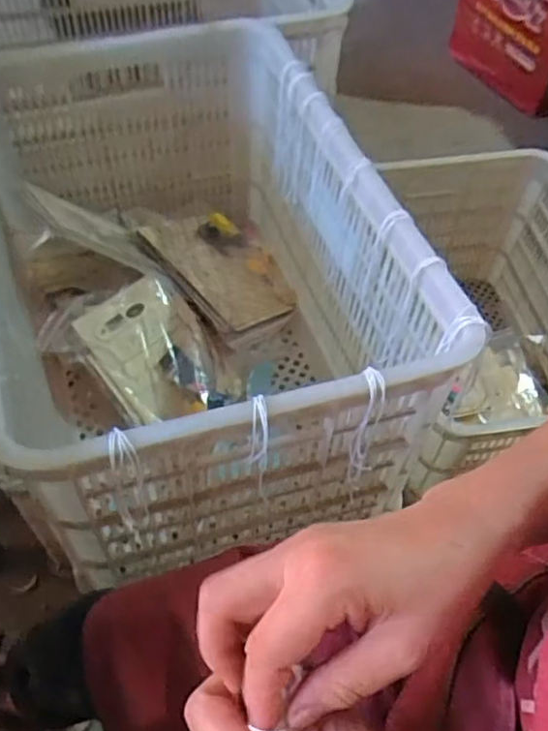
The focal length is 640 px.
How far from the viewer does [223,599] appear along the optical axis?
28.0 cm

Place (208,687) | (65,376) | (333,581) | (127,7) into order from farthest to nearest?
(127,7), (65,376), (208,687), (333,581)

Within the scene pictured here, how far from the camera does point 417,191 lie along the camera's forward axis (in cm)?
133.8

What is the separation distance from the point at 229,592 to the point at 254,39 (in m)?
0.820

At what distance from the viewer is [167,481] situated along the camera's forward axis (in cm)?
54.9

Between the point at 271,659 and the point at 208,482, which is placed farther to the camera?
the point at 208,482

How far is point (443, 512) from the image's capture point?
0.300 m

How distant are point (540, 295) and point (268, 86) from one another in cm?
69.4

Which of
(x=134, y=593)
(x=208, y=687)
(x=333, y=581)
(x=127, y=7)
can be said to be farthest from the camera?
(x=127, y=7)

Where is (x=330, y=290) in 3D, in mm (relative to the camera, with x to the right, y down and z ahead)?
(69, -87, 824)

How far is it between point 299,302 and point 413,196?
490 millimetres

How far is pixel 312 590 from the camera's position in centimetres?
26.1

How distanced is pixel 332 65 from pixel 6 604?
98.7cm

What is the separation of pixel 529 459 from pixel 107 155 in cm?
82.2

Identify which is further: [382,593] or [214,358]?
[214,358]

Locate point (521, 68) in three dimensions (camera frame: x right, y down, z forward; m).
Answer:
(0.687, -0.811, 1.957)

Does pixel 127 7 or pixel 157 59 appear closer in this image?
pixel 157 59

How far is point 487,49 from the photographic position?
200.3cm

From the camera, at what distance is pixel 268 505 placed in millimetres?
632

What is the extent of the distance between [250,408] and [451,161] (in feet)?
3.128

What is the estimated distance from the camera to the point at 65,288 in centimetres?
92.9

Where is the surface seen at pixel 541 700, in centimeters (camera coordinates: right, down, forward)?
(10.7, 13.5, 24.6)

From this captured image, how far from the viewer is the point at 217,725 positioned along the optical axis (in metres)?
0.283
